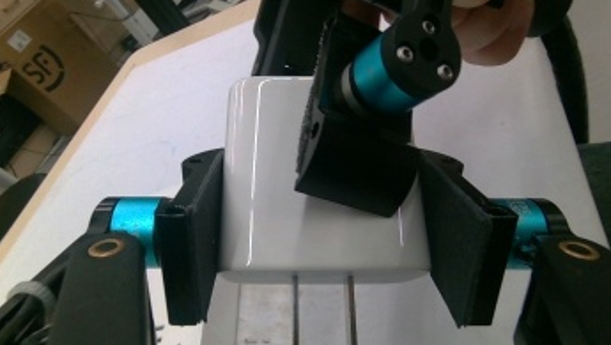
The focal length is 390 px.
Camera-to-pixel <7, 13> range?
Approx. 226.9 cm
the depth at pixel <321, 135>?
Approx. 9.4 cm
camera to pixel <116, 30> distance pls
Approx. 271.1 cm
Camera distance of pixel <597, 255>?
Approx. 6.8 cm
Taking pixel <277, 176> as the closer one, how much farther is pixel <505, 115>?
Approx. 13.9 cm
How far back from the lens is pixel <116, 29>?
Approx. 271.4 cm
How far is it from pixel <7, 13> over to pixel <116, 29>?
Approx. 64.7 cm
